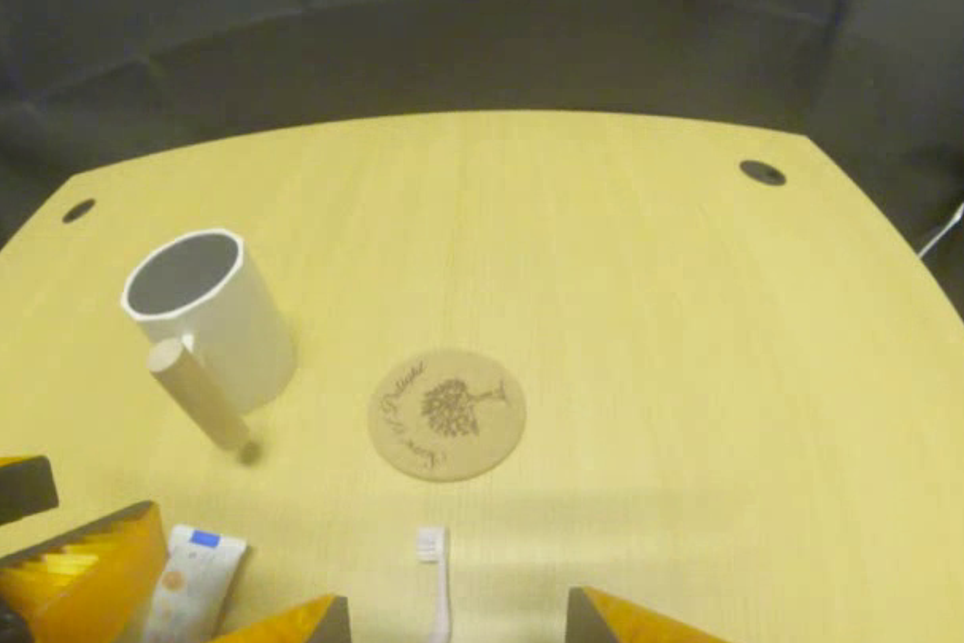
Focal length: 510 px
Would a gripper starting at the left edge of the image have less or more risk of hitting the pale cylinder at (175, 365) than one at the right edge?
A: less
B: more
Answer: B
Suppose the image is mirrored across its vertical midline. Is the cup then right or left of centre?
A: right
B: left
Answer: A
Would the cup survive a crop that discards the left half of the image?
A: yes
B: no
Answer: B
